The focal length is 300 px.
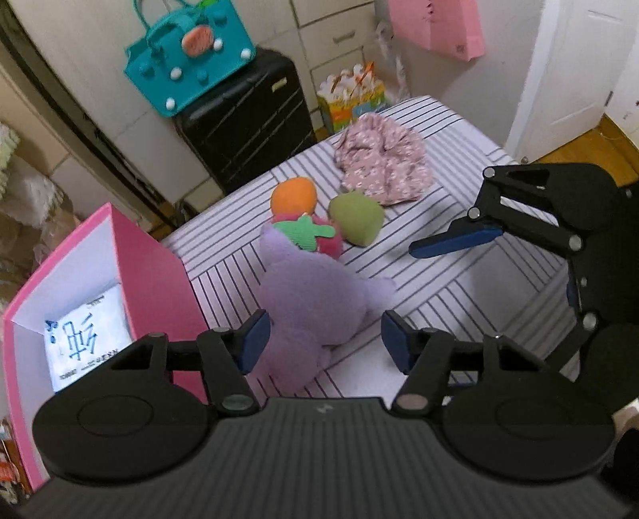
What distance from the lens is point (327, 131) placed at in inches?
47.19

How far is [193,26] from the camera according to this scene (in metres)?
0.488

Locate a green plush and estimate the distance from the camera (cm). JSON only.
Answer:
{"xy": [357, 218], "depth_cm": 23.4}

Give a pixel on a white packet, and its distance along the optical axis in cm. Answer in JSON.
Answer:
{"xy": [88, 335], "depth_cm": 20.4}

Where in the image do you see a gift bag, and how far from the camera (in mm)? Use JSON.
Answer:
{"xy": [351, 99], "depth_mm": 1019}

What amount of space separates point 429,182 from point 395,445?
0.232 meters

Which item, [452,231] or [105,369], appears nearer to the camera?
[105,369]

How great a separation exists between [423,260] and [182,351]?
7.96 inches

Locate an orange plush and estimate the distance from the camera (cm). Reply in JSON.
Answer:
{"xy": [293, 195], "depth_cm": 25.1}

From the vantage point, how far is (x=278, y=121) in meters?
0.797

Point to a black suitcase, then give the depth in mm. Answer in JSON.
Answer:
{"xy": [248, 123], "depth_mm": 738}

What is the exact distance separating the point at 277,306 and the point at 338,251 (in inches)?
2.63

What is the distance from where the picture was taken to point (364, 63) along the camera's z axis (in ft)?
3.414

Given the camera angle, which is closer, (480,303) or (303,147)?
(480,303)

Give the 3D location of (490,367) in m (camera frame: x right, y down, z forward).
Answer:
(0.050, 0.036, 0.074)

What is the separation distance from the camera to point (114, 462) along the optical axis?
0.032m

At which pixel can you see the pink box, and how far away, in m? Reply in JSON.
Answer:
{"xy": [156, 279], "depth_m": 0.199}

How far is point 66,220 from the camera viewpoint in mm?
725

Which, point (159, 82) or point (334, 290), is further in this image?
point (159, 82)

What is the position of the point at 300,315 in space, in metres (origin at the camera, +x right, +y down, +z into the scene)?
(-0.014, 0.046, 0.193)

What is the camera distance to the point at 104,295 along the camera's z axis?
0.225 meters

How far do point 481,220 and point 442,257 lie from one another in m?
0.091

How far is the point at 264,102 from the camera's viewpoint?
0.722 m
